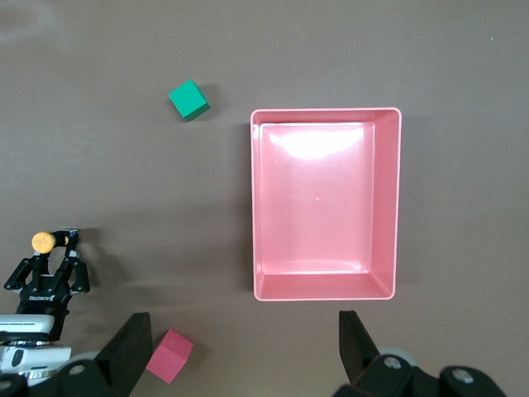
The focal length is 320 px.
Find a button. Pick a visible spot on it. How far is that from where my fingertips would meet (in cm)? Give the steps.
Where the fingertips would meet: pixel (245, 316), depth ≈ 16.4 cm
Button: pixel (41, 242), depth ≈ 54.0 cm
Forward = object depth - fingertip depth = 54.0 - 16.4 = 37.6 cm
Right of the fingertips ≈ -37.2 cm
Down from the fingertips ≈ 1.3 cm
Total distance = √(forward² + right² + down²) = √(37.6² + (-37.2)² + 1.3²) = 52.9 cm
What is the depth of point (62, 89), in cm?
60.7
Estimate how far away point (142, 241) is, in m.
0.644
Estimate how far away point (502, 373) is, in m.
0.666
